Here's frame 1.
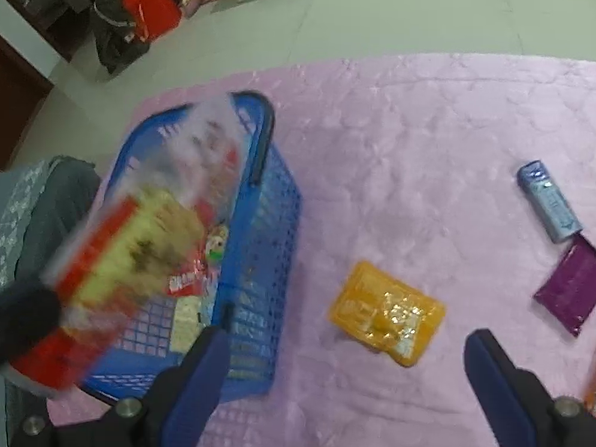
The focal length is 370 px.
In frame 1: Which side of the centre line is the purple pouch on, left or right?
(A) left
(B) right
B
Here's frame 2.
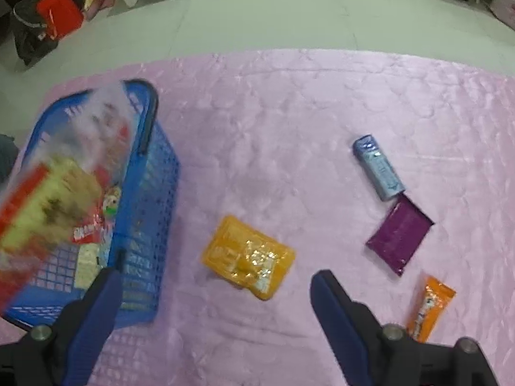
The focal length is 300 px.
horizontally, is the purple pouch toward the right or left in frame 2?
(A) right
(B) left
A
